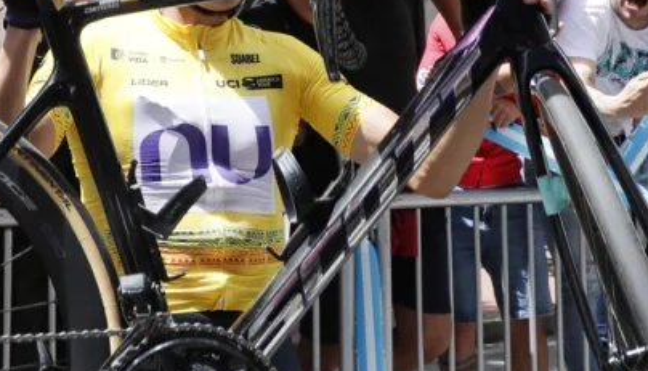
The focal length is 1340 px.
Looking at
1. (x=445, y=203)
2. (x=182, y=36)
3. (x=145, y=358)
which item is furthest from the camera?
(x=445, y=203)

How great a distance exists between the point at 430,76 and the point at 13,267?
4.31 feet

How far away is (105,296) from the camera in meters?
2.63

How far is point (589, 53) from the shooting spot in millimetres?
5055

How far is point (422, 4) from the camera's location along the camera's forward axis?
6.19 meters

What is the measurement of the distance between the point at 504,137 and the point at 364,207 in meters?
1.58

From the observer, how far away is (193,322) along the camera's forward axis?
271cm

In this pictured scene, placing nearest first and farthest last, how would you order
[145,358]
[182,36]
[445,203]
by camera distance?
[145,358] < [182,36] < [445,203]

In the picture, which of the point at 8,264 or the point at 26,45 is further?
the point at 8,264

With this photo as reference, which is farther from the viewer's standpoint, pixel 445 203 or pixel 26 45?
pixel 445 203

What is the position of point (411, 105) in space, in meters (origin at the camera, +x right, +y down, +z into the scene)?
(0.18, -0.17, 2.82)

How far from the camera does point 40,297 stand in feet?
10.9

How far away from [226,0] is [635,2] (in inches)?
104

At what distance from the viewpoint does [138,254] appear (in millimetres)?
2706

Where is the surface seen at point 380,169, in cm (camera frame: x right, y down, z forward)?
(12, -3, 280)

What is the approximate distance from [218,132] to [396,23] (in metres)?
1.71

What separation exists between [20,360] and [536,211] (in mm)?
2291

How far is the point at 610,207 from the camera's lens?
7.85 feet

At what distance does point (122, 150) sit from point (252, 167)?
0.98 feet

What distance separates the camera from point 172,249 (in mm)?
2971

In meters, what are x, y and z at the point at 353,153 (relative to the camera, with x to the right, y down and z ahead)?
(0.07, -0.07, 3.12)

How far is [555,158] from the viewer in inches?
102

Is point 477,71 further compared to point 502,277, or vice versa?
point 502,277
